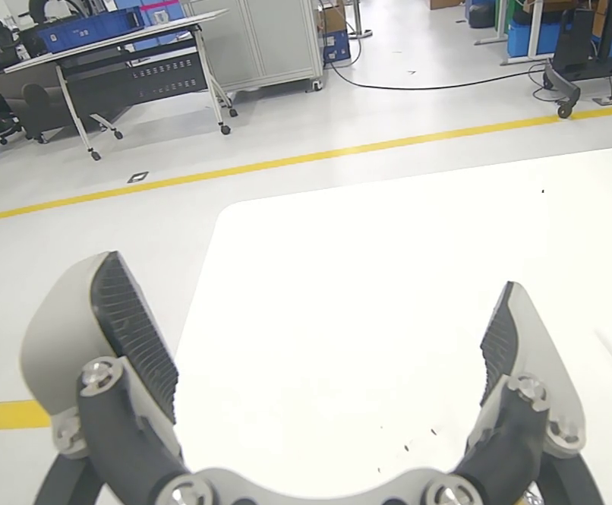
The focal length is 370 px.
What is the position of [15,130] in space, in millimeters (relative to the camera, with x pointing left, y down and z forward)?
(2889, -1207, 3659)

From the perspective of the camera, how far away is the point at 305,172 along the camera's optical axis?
195.5 centimetres

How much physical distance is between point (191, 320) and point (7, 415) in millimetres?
1262

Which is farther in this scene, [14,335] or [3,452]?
[14,335]

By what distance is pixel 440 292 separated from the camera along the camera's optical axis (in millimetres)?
343

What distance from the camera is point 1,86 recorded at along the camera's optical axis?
2.888 meters

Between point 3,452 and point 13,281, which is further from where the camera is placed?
point 13,281

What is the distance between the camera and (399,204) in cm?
45.0

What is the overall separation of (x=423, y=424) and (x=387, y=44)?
13.127 feet

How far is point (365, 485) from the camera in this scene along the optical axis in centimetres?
24.2

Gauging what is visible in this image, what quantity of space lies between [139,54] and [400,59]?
207.2 centimetres

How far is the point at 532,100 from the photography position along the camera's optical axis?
2.114 m

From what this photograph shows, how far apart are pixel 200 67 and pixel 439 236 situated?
2519 millimetres

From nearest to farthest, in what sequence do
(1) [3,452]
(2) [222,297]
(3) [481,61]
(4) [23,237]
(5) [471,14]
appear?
(2) [222,297] < (1) [3,452] < (4) [23,237] < (3) [481,61] < (5) [471,14]

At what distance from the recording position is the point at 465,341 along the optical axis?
0.992 ft

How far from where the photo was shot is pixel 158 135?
272.6cm

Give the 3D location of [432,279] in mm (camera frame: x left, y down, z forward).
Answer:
(-127, 27, 357)

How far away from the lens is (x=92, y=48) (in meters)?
2.155

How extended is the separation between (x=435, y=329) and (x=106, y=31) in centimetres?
273.2

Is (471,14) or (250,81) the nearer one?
(250,81)

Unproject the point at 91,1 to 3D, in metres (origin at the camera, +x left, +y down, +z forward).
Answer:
(1.602, -1.867, 2.730)

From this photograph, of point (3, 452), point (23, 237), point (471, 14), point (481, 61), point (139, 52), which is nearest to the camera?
point (3, 452)

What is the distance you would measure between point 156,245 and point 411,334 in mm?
1603
